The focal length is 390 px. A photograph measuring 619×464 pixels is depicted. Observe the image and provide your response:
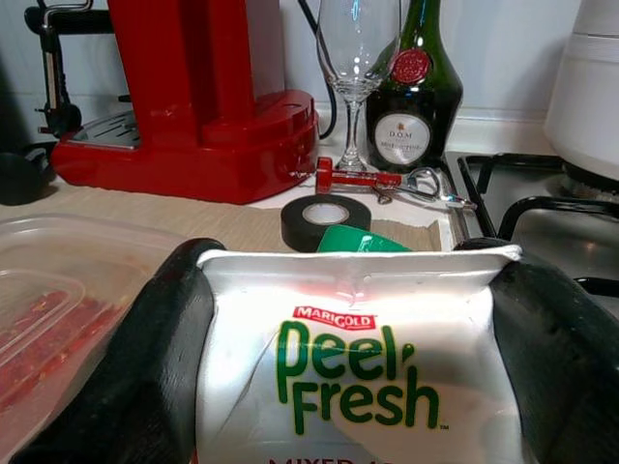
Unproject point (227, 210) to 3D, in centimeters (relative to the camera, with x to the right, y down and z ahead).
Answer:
(-7.4, -1.7, 35.3)

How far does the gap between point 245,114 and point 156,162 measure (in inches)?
3.71

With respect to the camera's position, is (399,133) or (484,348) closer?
(484,348)

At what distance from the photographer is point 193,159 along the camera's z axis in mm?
352

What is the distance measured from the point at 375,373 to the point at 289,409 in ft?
0.06

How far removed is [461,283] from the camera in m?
0.08

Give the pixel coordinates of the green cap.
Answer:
[360,240]

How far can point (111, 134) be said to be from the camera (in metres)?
0.43

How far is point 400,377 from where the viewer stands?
0.07 meters

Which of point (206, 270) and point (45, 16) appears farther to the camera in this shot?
point (45, 16)

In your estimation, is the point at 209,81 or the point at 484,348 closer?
the point at 484,348

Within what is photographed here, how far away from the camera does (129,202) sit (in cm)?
36.4

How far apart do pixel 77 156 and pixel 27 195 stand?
0.190 feet

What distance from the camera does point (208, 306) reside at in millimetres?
83

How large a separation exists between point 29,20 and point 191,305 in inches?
17.67

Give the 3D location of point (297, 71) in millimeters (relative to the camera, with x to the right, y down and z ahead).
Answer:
(-15, -196, 487)

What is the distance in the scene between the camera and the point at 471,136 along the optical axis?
478mm

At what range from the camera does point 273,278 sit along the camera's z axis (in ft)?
0.28
